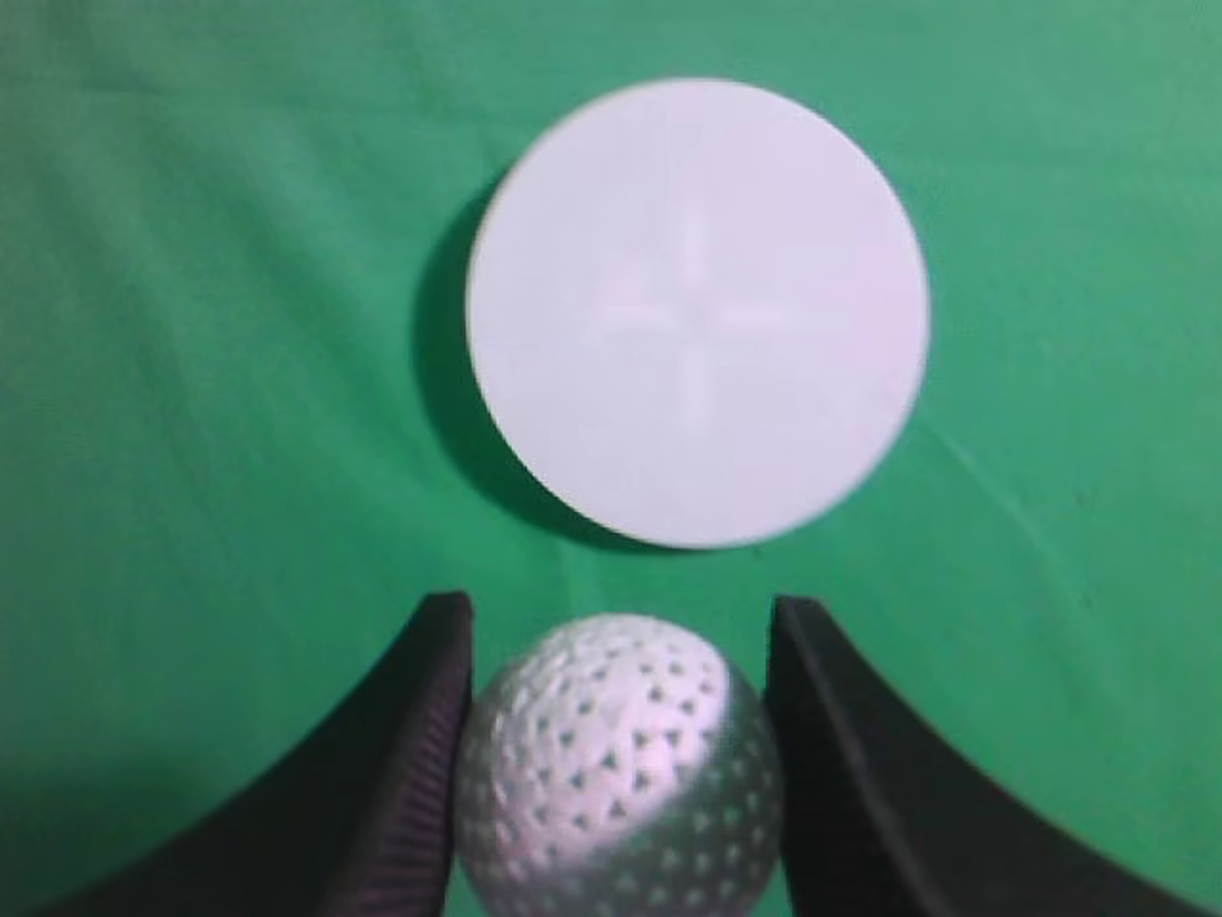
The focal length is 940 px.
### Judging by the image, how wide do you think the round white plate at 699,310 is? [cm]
12.1

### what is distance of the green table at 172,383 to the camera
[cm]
28.5

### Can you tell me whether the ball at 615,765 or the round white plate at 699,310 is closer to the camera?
ball

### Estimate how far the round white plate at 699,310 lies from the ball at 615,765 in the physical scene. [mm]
169

